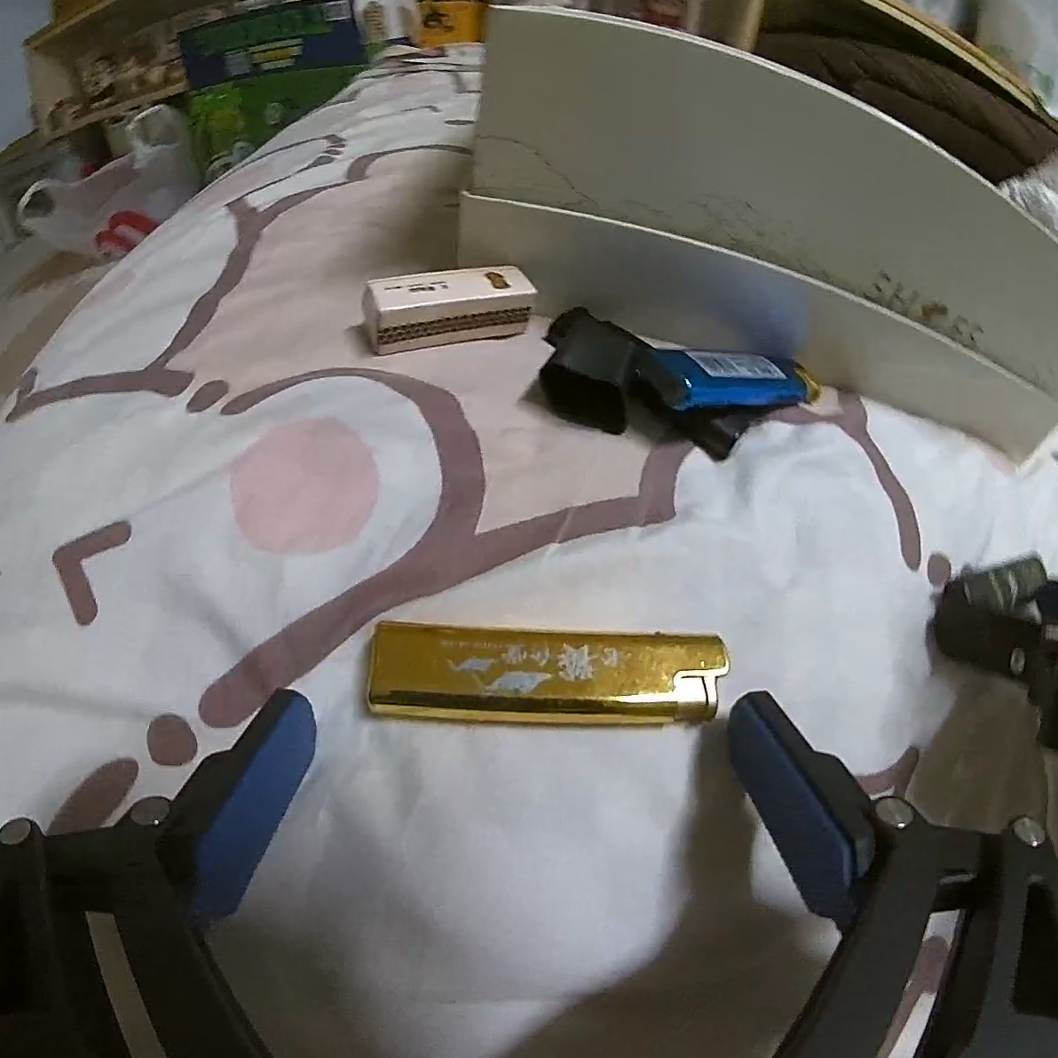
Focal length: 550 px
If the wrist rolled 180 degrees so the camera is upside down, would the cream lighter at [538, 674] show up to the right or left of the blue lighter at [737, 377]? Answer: right
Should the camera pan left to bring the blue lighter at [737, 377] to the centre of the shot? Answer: no
